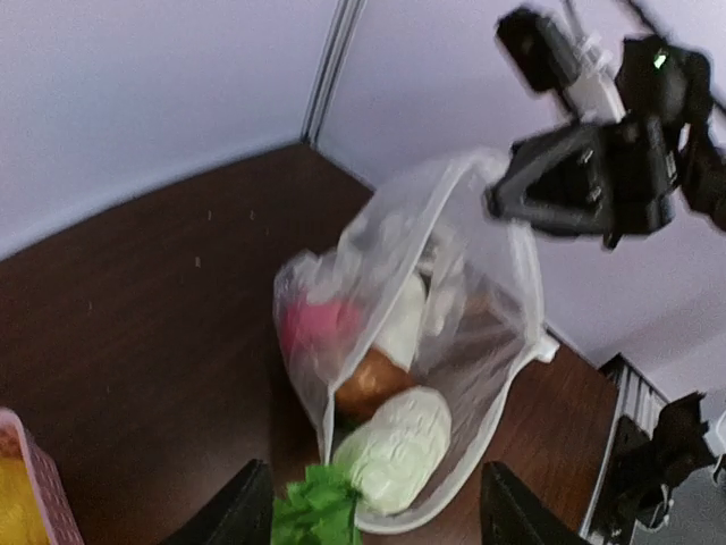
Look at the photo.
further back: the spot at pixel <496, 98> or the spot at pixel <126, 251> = the spot at pixel <496, 98>
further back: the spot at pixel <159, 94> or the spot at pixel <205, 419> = the spot at pixel <159, 94>
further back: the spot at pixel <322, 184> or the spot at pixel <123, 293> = the spot at pixel <322, 184>
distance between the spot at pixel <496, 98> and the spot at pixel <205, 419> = 54.9 cm
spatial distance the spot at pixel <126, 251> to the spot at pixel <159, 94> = 21.4 cm
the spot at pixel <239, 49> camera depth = 46.1 cm
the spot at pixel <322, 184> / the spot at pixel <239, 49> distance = 25.0 cm
